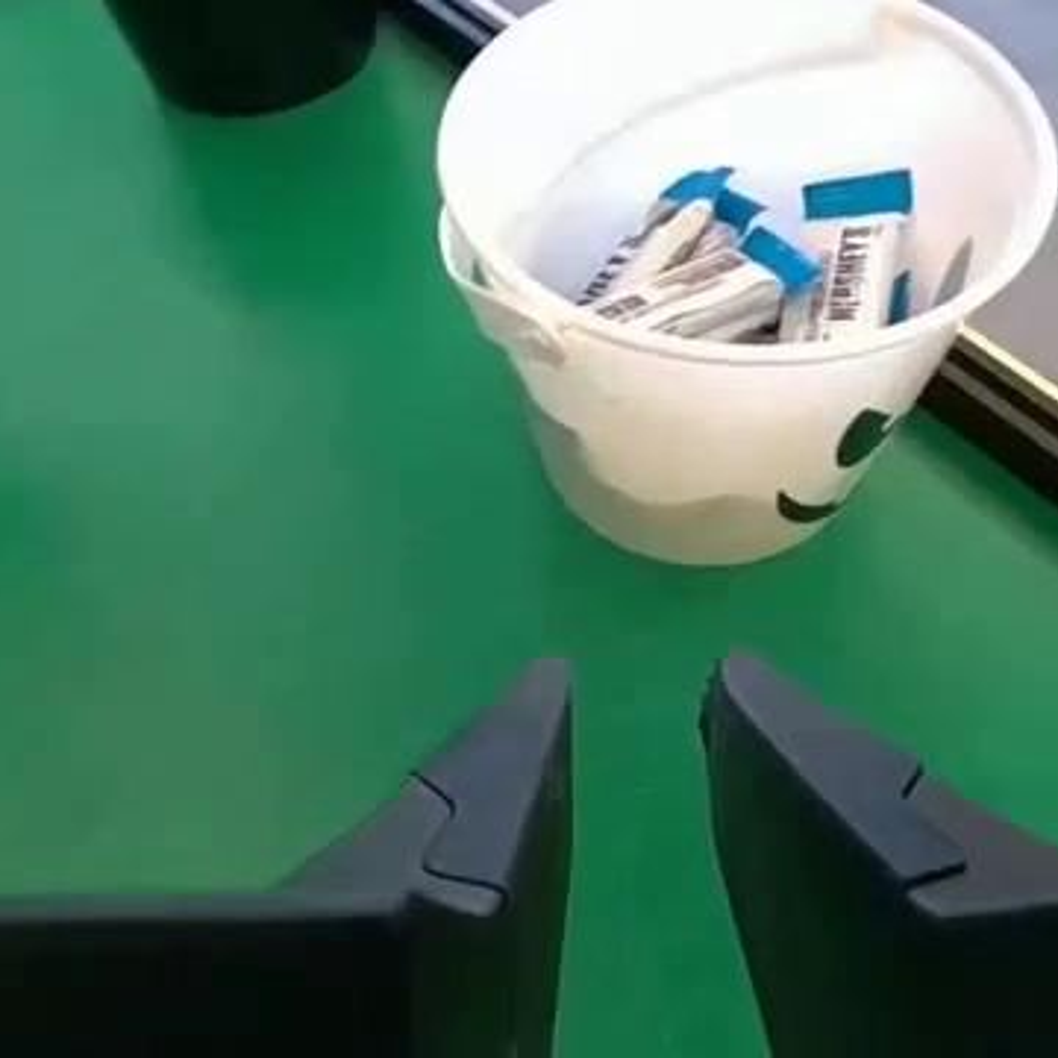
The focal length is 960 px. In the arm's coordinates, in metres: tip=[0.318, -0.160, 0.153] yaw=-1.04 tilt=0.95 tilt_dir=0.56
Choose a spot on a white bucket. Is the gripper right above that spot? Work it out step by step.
White bucket: at (706, 439)
Going straight down, the gripper lands at: (624, 952)
Error right in the image ≈ 0.020 m
Error up in the image ≈ 0.098 m
Image right, in the arm's axes = (cos(yaw), sin(yaw)) = (cos(-1.04), sin(-1.04)) = (0.506, -0.862)
Image up, in the arm's axes = (-sin(yaw), cos(yaw)) = (0.862, 0.506)
Move = error right · image right + error up · image up = 0.020 · (0.506, -0.862) + 0.098 · (0.862, 0.506) = (0.095, 0.032) m
Target = tip + move = (0.318, -0.160) + (0.095, 0.032) = (0.413, -0.128) m
Length of the move = √(0.095² + 0.032²) = 0.100 m
Lined up (within 0.02 m)? 0.100 ≥ 0.02, so no
